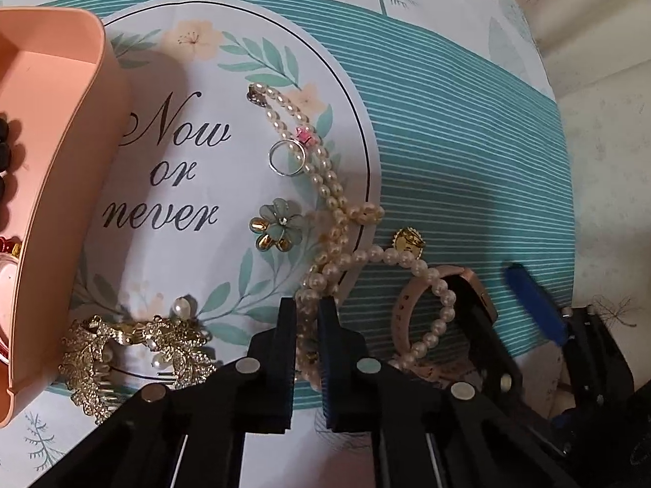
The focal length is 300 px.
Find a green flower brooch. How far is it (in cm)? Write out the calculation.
Position in the image: (278, 226)
Opposite edges: (255, 239), (301, 214)
Apparent span = √((301 − 255)² + (239 − 214)²) = 52 px
True span ≈ 2.3 cm
Depth = focal length × true span / apparent span = 300 × 2.3 / 52 = 13.3 cm
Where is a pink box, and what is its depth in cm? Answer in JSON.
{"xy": [71, 212], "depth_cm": 9.3}
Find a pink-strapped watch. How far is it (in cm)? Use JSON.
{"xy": [403, 312], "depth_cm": 13.7}
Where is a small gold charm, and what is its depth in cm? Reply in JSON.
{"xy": [409, 240], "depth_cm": 14.4}
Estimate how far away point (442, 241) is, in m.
0.156
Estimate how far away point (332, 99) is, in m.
0.142
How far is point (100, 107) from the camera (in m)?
0.087
